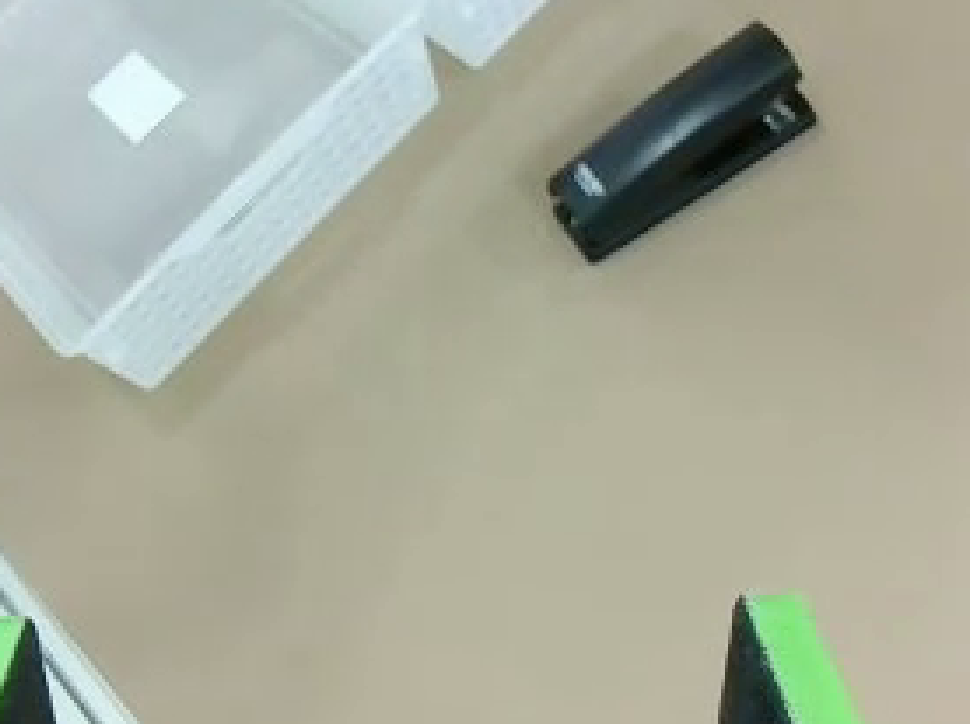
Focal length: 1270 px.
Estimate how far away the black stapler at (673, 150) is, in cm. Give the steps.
True span ≈ 11.4 cm
Endpoints: (566, 225), (796, 65)
Span in the image = sqrt((796 - 566)^2 + (225 - 65)^2) = 280 px
Distance from the camera = focal length * true span / span in the image = 1270 * 11.4 / 280 = 51.7 cm
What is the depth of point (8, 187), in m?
0.65
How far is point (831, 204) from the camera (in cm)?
50.9
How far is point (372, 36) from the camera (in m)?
0.60
